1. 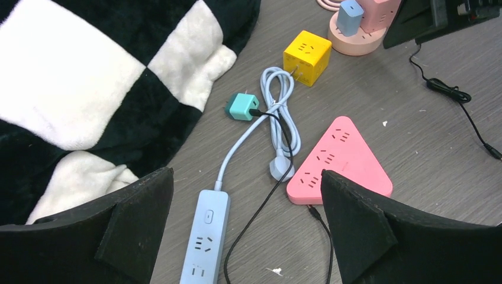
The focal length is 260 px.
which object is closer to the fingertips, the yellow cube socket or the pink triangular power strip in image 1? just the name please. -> The pink triangular power strip
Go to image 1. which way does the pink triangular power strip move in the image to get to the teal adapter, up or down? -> Up
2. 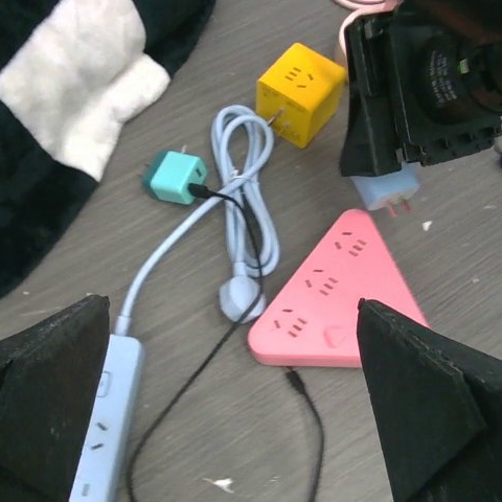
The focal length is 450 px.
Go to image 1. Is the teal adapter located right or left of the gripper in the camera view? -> Left
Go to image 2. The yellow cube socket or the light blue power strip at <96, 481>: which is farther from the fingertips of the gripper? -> The yellow cube socket
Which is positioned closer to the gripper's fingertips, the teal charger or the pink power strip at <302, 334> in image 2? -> The pink power strip
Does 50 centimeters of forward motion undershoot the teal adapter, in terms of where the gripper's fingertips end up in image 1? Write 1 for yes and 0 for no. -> 0
